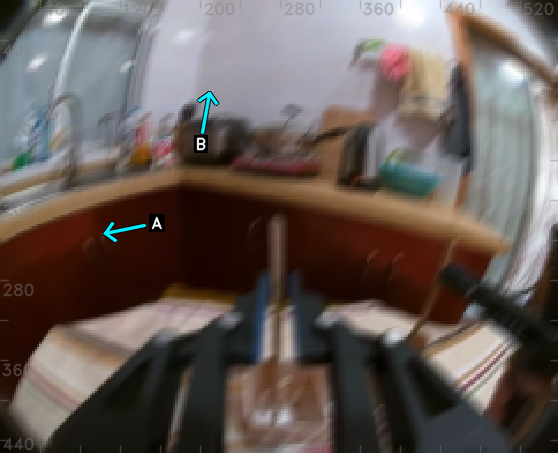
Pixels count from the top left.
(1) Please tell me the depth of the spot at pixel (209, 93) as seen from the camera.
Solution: Roughly 1221 millimeters.
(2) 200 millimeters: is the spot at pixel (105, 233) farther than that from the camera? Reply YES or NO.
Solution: YES
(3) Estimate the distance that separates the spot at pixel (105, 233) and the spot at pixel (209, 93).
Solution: Close to 1195 millimeters.
